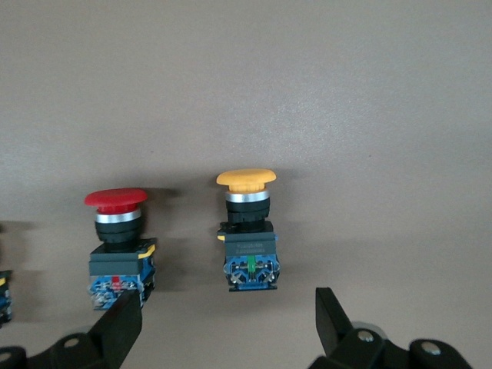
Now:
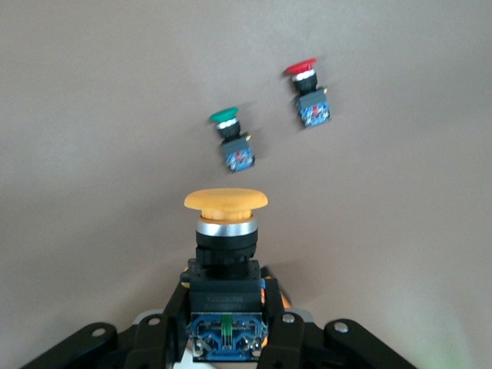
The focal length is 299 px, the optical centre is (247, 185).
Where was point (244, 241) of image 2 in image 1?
moved
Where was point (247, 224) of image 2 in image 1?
moved
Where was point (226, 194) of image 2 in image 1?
moved
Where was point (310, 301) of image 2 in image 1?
out of view
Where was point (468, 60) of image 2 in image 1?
[409, 275]
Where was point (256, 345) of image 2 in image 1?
moved
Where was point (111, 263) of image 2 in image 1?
out of view
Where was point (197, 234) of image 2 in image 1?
moved
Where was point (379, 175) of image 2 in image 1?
out of view
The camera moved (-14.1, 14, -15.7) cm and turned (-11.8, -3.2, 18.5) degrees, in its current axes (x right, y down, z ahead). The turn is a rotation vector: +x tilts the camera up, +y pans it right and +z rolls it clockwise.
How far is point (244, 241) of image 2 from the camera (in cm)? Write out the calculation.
Match in image 1: it moved, so can't triangulate
Depth ≈ 13.7 cm
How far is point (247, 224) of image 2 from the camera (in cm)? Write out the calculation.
Match in image 1: it moved, so can't triangulate
Depth ≈ 13.7 cm
